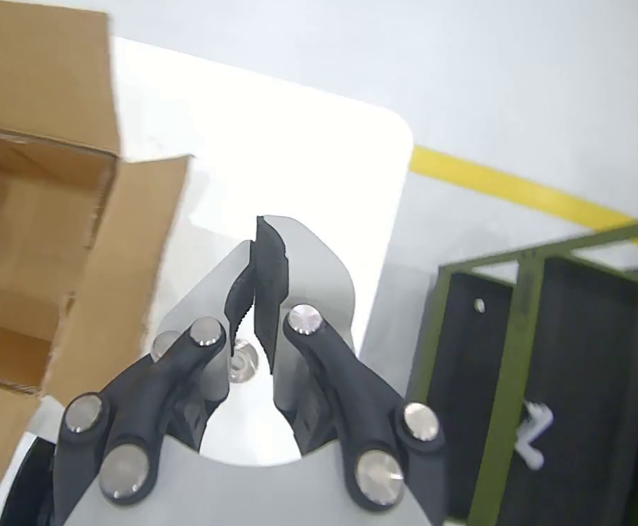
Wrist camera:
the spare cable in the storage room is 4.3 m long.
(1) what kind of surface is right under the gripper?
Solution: a smooth white tabletop
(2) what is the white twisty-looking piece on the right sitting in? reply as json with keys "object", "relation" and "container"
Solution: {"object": "white twisty-looking piece", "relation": "in", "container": "black bin with a green frame"}
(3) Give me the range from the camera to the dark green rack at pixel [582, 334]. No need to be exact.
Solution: About 0.8 metres.
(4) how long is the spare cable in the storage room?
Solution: the spare cable is 4.3 m long.
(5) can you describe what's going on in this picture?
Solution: a two-fingered gripper with black and grey jaws is pointing down over a white table, with a small round metallic thing showing between its fingers. an open cardboard box is on the left, and a green-framed container with dark insides is on the right. a yellow line runs across the pale grey floor behind them.
